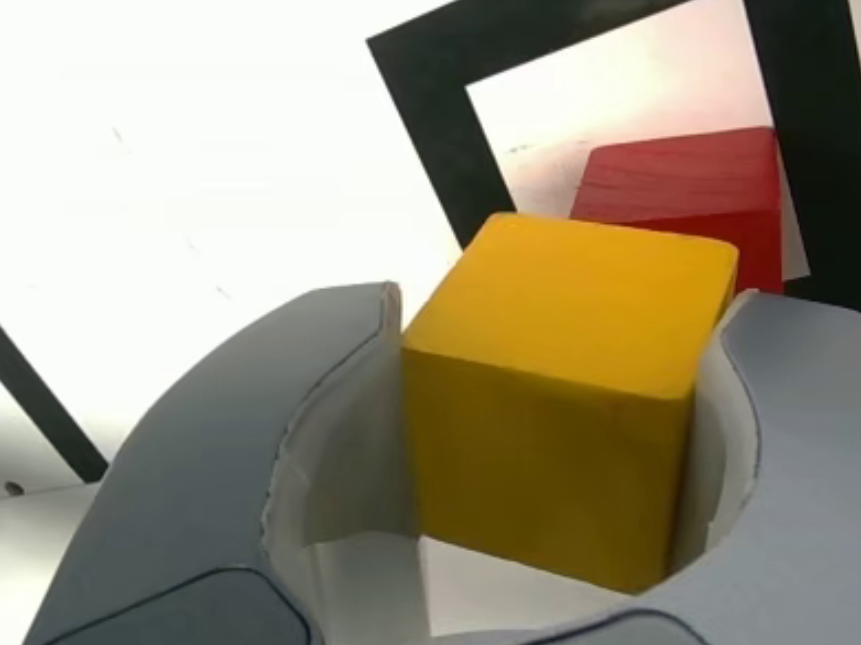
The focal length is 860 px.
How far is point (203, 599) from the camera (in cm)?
7.2
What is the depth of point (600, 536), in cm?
10.9
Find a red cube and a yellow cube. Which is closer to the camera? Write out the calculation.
Red cube: pixel (703, 183), depth: about 17.1 cm
Yellow cube: pixel (551, 355), depth: about 10.4 cm
Depths: 10.4 < 17.1
Closer to the camera: yellow cube
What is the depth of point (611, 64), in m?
0.188
